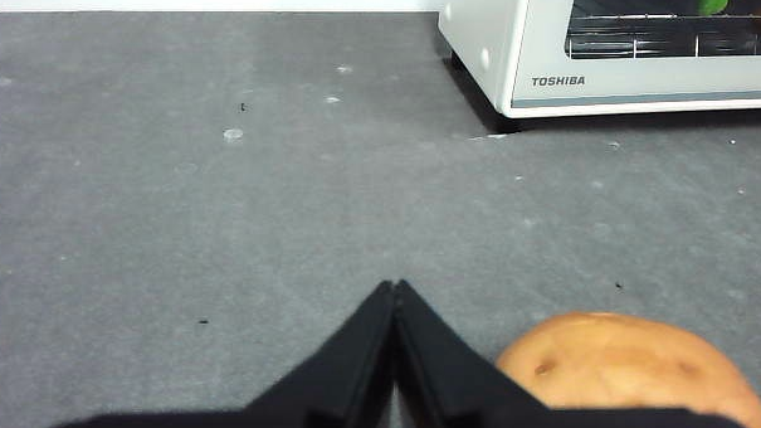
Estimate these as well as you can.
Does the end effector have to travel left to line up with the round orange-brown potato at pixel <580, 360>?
no

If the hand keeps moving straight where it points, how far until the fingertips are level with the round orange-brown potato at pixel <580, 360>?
The fingertips would draw even with the round orange-brown potato at pixel <580, 360> after a forward move of 2.2 inches.

